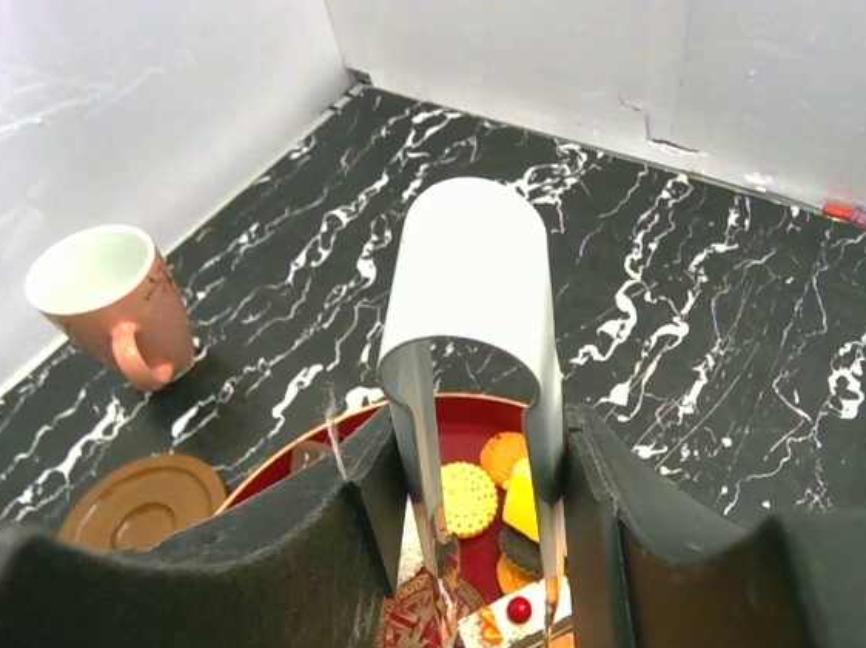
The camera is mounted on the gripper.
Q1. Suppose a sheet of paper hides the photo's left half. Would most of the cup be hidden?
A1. yes

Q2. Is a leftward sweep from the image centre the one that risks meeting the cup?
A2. yes

